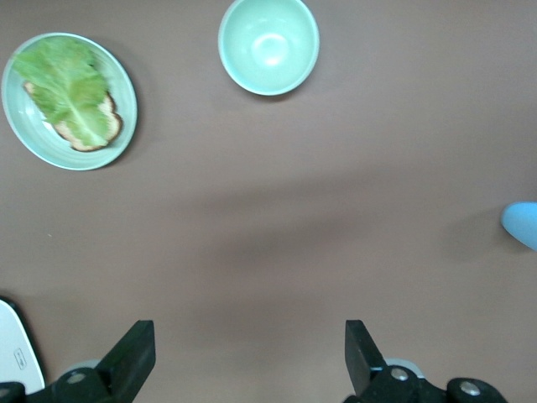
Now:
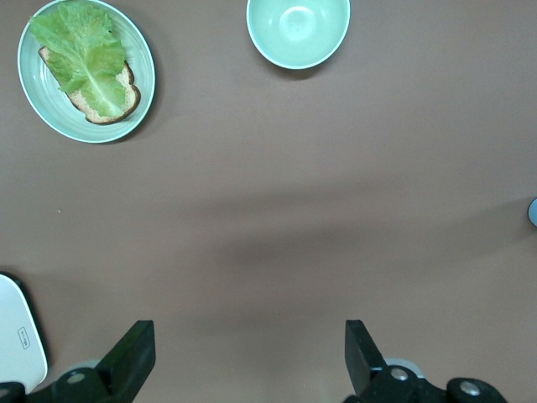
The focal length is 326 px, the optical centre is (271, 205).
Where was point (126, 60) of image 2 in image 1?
[107, 90]
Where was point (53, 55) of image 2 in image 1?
[37, 89]
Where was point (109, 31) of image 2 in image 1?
[90, 65]
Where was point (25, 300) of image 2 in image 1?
[20, 322]
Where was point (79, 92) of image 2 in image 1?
[63, 123]
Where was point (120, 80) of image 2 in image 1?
[102, 109]
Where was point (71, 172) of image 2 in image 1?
[60, 198]
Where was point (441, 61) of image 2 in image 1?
[411, 81]
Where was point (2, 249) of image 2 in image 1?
out of view
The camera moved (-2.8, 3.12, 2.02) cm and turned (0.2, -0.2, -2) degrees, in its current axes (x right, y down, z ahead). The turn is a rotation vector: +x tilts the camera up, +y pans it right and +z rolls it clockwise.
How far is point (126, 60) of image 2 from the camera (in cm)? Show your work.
Same point in image 1: (107, 90)
Lens distortion: small
Corrected for the turn = (107, 90) rotated by (-0.2, 0.2, 2) degrees = (113, 86)
Parallax in y = 86 − 60 = 26 px
Pixels from centre = 86 − 205 = -119 px
Depth = (focal length × move down − pixels from centre × move ahead) / parallax = (326 × 3.12 − (-119) × 2.02) / 26 = (1017.12 − (-240.38)) / 26 = 1257.5 / 26 = 48.4 cm
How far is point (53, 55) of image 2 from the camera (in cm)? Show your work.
Same point in image 1: (37, 89)
Lens distortion: small
Corrected for the turn = (37, 89) rotated by (-0.2, 0.2, 2) degrees = (43, 83)
Parallax in y = 83 − 55 = 28 px
Pixels from centre = 83 − 205 = -122 px
Depth = (focal length × move down − pixels from centre × move ahead) / parallax = (326 × 3.12 − (-122) × 2.02) / 28 = (1017.12 − (-246.44)) / 28 = 1263.56 / 28 = 45.1 cm
